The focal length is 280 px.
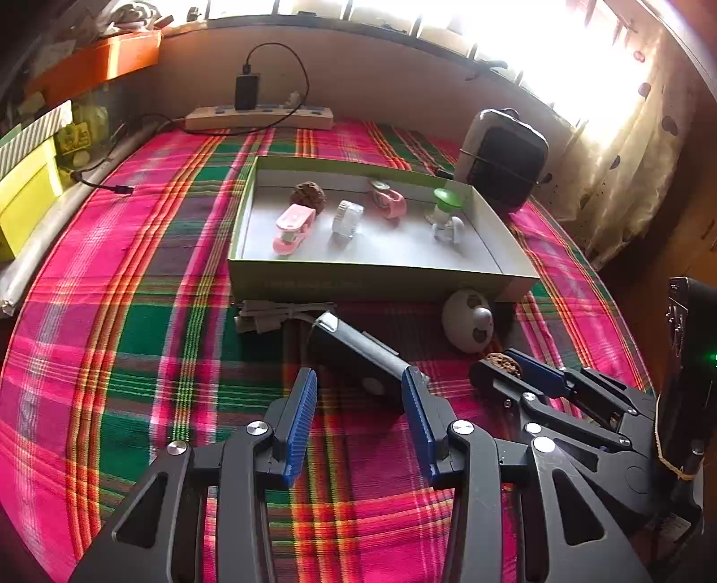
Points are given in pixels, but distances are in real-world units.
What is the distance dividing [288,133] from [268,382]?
1.252 ft

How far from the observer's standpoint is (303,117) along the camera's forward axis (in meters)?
0.37

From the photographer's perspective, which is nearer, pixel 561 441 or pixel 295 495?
pixel 561 441

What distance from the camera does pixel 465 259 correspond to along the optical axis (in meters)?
0.25

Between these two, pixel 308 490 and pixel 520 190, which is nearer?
pixel 308 490

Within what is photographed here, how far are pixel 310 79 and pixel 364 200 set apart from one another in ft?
1.23

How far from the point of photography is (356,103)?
1.513ft

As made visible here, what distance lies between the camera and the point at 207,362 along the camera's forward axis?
139 mm

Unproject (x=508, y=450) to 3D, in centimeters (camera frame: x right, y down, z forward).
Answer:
(4.7, 4.5, 6.8)

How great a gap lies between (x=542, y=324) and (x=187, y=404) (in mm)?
292

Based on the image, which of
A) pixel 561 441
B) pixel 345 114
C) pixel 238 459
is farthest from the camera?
pixel 345 114

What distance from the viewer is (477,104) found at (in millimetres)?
468

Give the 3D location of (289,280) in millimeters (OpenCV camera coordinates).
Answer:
(-40, -15, 158)

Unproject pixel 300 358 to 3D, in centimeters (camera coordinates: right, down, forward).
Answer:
(-3.3, 3.1, 15.5)

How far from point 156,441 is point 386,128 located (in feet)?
1.97

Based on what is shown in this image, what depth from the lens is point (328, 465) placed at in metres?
0.12

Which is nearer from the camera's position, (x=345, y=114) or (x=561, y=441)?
(x=561, y=441)

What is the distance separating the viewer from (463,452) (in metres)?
0.07

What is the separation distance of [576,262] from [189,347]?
0.51 m

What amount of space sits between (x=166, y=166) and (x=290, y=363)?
0.30m

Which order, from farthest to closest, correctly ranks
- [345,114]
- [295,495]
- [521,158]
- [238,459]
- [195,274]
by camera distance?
[345,114]
[521,158]
[195,274]
[295,495]
[238,459]

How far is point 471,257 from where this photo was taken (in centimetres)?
25.4

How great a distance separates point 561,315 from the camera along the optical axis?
0.24 metres
